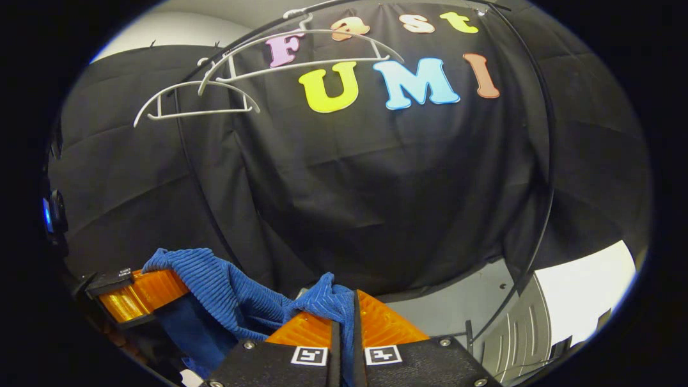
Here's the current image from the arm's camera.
Question: Depth reading at pixel (250, 165)?
Answer: 934 millimetres

Question: Compared with pixel (330, 93), is pixel (459, 263) closer to the camera? Return a boolean.
Answer: False

Question: Of pixel (300, 274) and pixel (338, 309), which sits deeper in the scene?
Answer: Pixel (300, 274)

Question: I'm wondering how far pixel (258, 194) is from pixel (250, 165).
Answer: 171 millimetres

